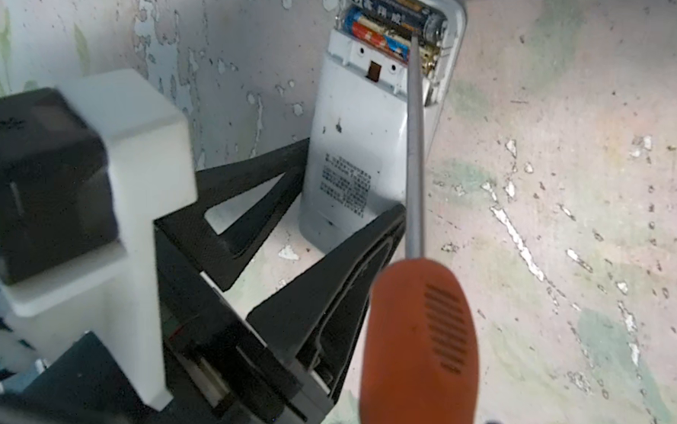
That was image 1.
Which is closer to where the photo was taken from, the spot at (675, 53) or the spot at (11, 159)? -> The spot at (11, 159)
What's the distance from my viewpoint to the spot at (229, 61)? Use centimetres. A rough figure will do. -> 28 cm
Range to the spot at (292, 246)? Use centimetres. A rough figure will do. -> 30 cm
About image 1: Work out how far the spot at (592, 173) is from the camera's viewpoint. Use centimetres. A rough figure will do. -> 17 cm
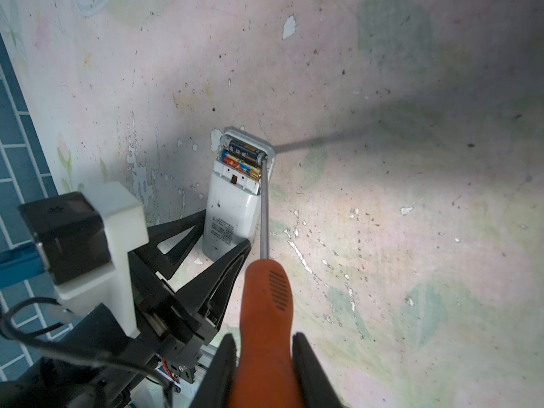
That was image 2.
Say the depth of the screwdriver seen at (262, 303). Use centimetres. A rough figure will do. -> 8 cm
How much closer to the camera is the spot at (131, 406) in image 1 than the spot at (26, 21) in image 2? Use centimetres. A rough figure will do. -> 17 cm
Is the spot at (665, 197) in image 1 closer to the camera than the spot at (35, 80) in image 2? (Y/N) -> Y
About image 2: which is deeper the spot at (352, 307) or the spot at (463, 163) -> The spot at (352, 307)
